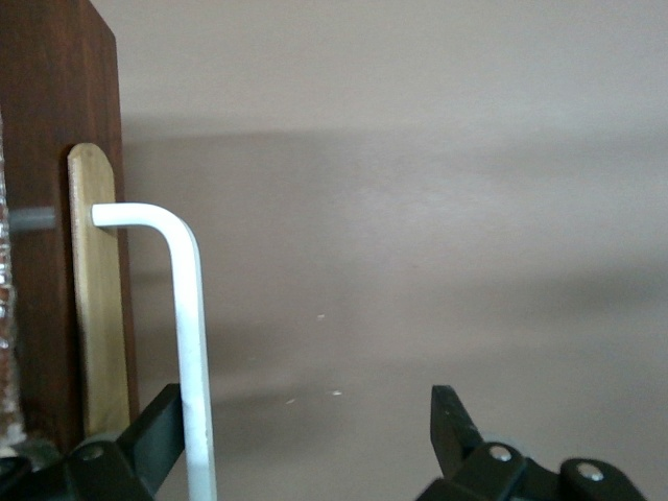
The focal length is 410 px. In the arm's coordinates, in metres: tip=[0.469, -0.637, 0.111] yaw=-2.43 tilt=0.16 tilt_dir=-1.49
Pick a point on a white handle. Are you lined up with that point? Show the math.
White handle: at (108, 214)
Where the gripper would land: (307, 350)
Error right in the image ≈ -0.070 m
Error up in the image ≈ 0.076 m
Image right, in the arm's axes = (cos(yaw), sin(yaw)) = (cos(-2.43), sin(-2.43)) = (-0.757, -0.653)
Image up, in the arm's axes = (-sin(yaw), cos(yaw)) = (0.653, -0.757)
Move = error right * image right + error up * image up = -0.070 * (-0.757, -0.653) + 0.076 * (0.653, -0.757) = (0.103, -0.012) m
Goal = tip + move = (0.469, -0.637) + (0.103, -0.012) = (0.572, -0.649) m
Length of the move = sqrt(0.103^2 + (-0.012)^2) = 0.104 m
Lined up (within 0.02 m)? 0.104 >= 0.02, so no
